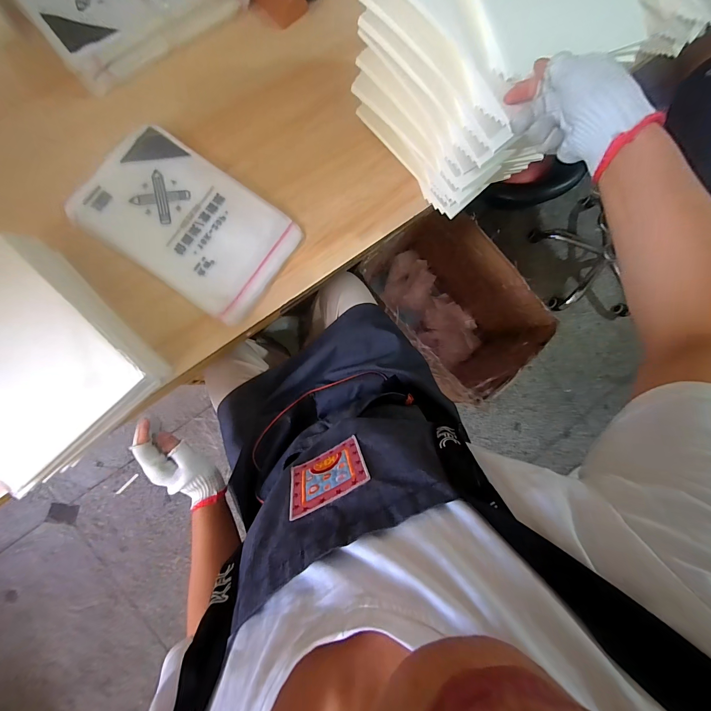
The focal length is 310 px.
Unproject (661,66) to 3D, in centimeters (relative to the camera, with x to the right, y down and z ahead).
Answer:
(81.4, -76.8, 81.9)

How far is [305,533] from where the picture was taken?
0.826ft

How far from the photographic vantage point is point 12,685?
996 mm

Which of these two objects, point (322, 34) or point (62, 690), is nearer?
point (322, 34)

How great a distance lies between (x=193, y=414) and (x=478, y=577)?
52.54 inches

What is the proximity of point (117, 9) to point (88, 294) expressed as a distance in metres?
0.445

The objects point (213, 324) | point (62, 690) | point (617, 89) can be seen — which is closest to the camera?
point (617, 89)

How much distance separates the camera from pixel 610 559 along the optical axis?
16.0 cm

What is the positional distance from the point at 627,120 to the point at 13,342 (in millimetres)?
660

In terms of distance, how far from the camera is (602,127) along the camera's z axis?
269 millimetres

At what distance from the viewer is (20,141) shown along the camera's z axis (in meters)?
0.547

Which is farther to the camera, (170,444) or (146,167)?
(146,167)

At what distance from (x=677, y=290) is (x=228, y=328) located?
1.788ft

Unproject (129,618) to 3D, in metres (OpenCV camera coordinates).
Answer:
(-0.824, 0.958, 1.122)

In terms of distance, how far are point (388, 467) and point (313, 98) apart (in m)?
0.652

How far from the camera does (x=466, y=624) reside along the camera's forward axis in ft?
0.509

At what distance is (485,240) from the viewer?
984mm

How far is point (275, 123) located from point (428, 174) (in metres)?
0.300

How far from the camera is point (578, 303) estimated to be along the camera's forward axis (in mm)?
1404

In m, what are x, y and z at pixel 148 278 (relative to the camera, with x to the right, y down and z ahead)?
(-0.338, -0.127, 0.504)

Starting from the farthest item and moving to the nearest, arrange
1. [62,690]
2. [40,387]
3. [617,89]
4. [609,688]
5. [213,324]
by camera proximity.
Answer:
1. [62,690]
2. [213,324]
3. [40,387]
4. [617,89]
5. [609,688]

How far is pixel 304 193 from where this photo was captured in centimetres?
55.2

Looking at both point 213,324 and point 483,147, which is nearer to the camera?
point 483,147
